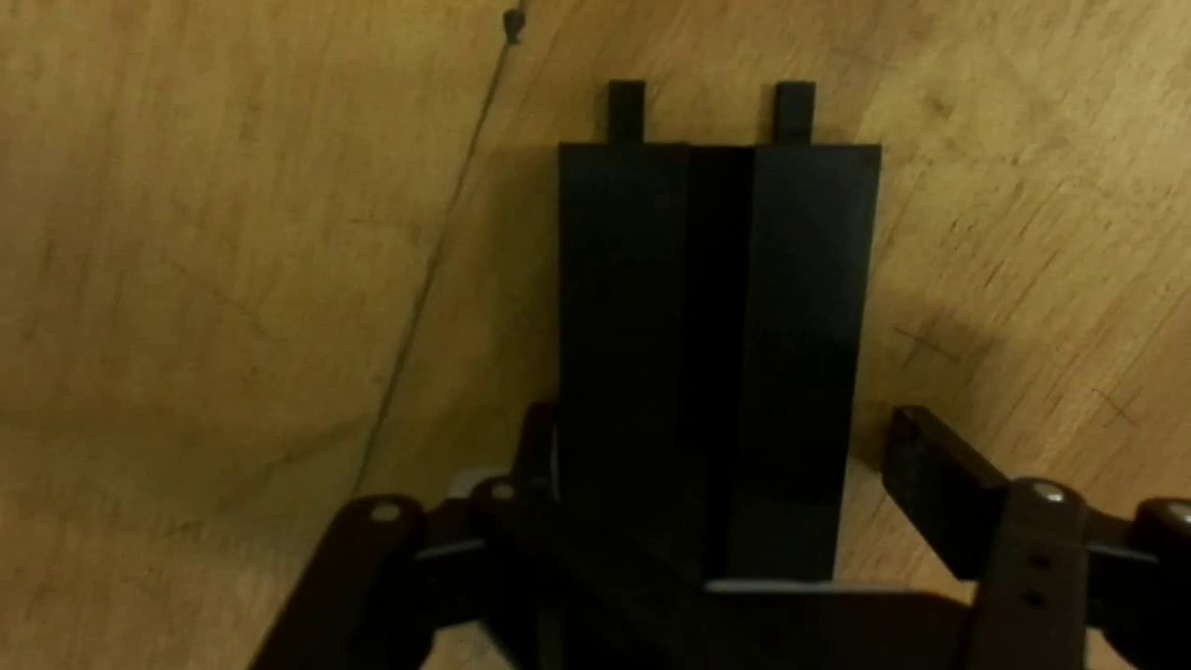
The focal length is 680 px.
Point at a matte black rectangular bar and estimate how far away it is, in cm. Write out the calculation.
Location: (812, 180)
Edge pixels: (743, 357), (855, 365)
Size in pixels = sqrt((855 - 743)**2 + (365 - 357)**2) = 112 px
Physical size ~ 2.4 cm
Depth = focal length * physical size / size in pixels = 680 * 2.4 / 112 = 14.6 cm
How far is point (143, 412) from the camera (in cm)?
15.8
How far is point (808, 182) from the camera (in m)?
0.14
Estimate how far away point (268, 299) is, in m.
0.15
